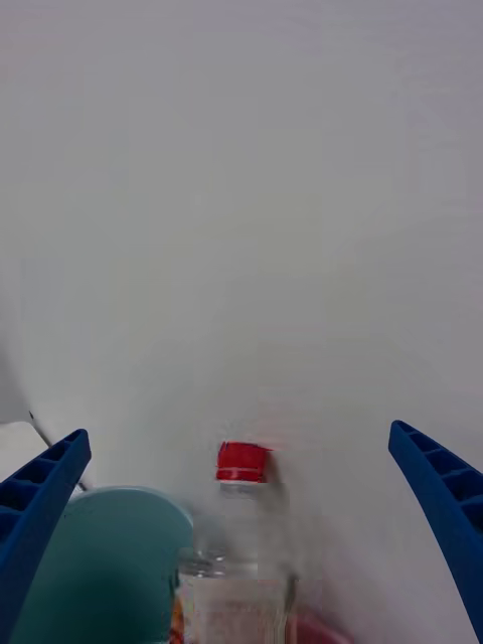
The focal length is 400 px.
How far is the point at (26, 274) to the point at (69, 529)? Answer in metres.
about 0.351 m
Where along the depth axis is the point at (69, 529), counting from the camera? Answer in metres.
about 0.350 m
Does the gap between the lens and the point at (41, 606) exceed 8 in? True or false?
true
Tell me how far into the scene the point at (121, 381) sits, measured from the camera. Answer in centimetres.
about 41.4 cm
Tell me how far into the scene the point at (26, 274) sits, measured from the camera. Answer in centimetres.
about 54.5 cm
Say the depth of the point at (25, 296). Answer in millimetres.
about 575 mm
